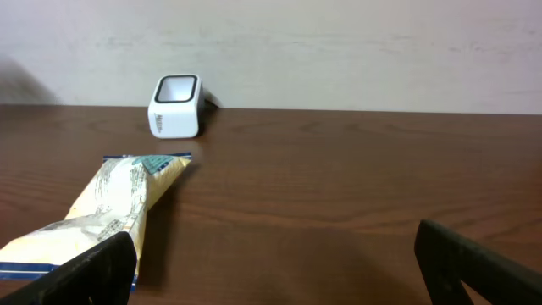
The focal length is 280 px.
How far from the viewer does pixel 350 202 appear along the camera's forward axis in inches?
13.65

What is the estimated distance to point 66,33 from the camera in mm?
558

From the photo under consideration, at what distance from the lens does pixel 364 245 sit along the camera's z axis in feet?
0.96

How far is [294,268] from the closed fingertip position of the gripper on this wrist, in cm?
19.4

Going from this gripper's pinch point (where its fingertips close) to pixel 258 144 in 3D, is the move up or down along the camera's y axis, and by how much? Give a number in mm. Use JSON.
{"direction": "up", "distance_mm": 47}

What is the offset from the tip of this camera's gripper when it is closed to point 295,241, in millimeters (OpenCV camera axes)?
(30, 63, 202)

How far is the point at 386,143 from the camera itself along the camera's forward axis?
1.534ft

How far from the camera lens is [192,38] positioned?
538 millimetres

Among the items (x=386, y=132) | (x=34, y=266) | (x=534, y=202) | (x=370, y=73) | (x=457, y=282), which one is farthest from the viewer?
(x=370, y=73)

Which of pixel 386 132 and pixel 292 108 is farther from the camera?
pixel 292 108

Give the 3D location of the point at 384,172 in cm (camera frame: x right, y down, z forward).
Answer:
(16.8, 3.1, 39.9)

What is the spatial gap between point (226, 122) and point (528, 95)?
0.60 m

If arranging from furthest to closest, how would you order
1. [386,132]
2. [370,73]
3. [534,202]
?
1. [370,73]
2. [386,132]
3. [534,202]

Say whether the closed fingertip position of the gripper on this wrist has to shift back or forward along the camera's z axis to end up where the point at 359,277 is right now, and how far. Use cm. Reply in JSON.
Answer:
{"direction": "forward", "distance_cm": 16.6}

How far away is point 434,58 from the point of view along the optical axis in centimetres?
51.7

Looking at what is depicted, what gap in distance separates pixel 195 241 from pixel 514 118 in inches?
25.36

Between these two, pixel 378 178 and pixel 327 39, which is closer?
pixel 378 178

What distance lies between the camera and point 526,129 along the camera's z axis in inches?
19.79

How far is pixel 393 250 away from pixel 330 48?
1.258 ft

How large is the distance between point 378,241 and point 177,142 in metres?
0.36

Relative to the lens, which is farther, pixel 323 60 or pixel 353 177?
pixel 323 60

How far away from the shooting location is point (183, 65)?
1.872 ft

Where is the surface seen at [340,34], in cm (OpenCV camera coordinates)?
(13.3, -21.7, 50.8)

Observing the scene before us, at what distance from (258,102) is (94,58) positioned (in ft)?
1.19

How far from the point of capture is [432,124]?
52.6 centimetres

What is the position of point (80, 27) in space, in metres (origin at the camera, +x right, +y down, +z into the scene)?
(-0.380, -0.250, 0.549)

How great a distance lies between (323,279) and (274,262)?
5.0 centimetres
